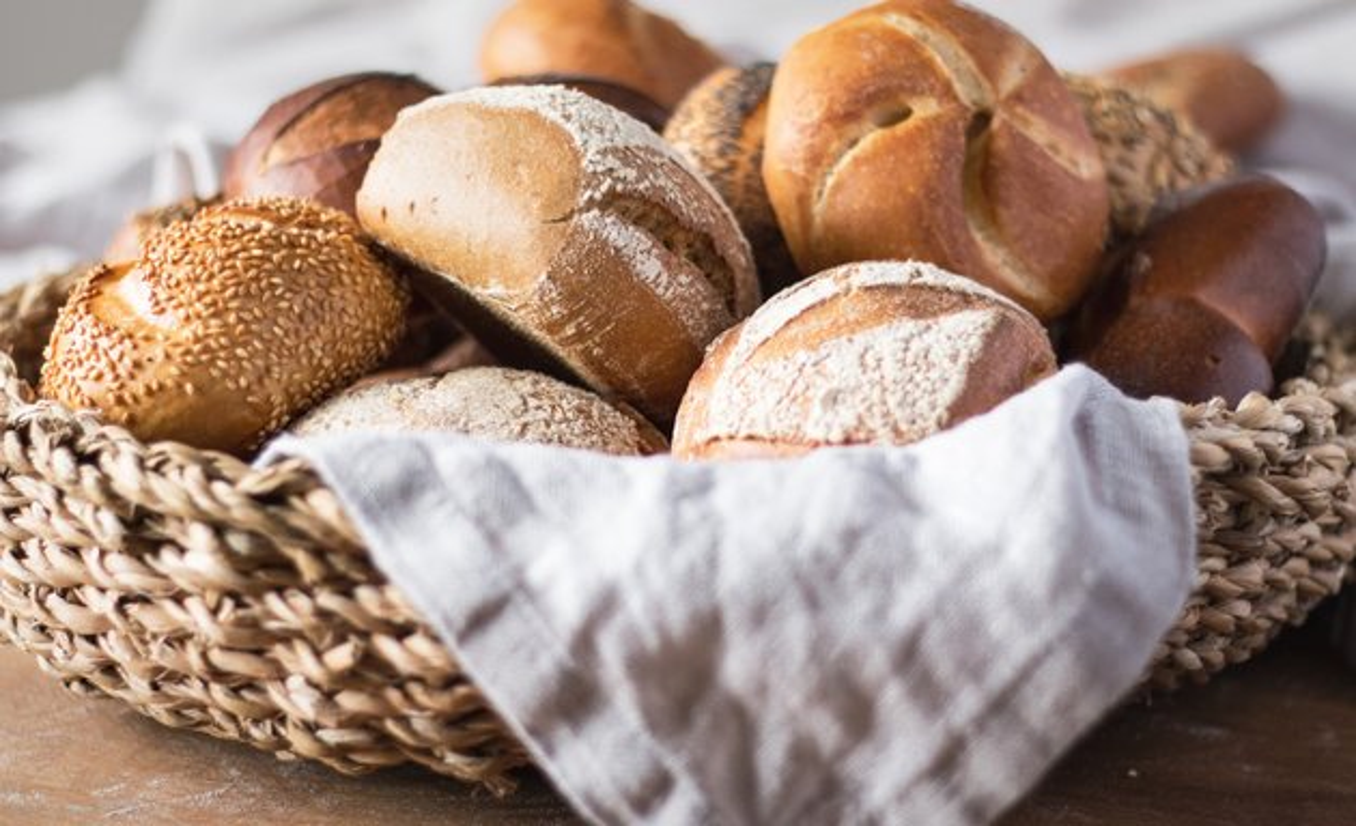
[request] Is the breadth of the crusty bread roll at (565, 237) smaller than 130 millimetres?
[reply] yes
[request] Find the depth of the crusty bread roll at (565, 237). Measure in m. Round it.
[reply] 0.60 metres
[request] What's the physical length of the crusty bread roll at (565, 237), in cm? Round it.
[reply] 10 centimetres
